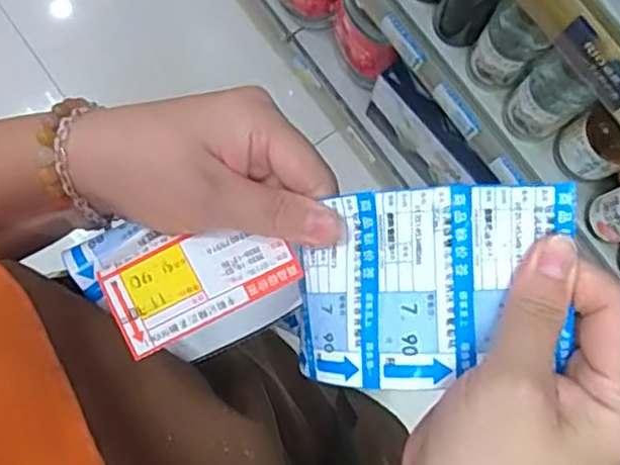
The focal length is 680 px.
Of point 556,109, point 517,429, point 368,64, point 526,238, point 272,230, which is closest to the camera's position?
point 517,429

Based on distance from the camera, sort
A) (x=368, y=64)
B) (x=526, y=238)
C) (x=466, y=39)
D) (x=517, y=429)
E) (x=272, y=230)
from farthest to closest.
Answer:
(x=368, y=64), (x=466, y=39), (x=272, y=230), (x=526, y=238), (x=517, y=429)

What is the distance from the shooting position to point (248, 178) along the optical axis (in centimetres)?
29.7

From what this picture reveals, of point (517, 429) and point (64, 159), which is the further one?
point (64, 159)

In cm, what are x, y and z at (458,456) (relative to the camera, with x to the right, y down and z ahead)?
(5.3, 8.0, 24.5)

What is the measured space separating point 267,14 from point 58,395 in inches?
42.90

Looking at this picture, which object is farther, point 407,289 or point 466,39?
point 466,39

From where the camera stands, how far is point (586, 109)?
2.434 ft

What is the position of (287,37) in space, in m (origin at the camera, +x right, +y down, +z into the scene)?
(-0.041, -0.354, 1.244)

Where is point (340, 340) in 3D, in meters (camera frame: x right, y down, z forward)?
(0.013, 0.045, 0.288)

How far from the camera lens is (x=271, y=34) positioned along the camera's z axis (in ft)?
4.173

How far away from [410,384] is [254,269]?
82 millimetres

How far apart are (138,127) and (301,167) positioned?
73 mm

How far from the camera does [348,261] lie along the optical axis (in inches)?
11.36

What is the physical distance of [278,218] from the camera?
11.40 inches

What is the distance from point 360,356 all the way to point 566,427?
0.082m

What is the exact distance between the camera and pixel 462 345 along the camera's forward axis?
10.61 inches

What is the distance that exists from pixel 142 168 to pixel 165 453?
12.0 centimetres

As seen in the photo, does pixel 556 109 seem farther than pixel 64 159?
Yes

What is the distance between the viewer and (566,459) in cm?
23.6

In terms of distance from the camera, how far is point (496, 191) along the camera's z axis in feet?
0.865

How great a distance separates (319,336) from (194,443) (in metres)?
0.069

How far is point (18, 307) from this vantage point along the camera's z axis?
0.274 m
